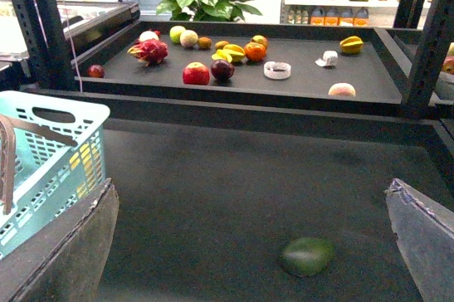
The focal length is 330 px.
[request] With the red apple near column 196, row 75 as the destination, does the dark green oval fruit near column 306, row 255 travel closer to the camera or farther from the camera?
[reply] farther
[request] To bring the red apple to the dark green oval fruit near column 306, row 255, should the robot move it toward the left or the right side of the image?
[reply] right
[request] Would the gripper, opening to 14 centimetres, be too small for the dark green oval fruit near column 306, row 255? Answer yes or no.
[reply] no
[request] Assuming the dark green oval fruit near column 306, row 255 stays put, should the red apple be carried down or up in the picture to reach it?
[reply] down
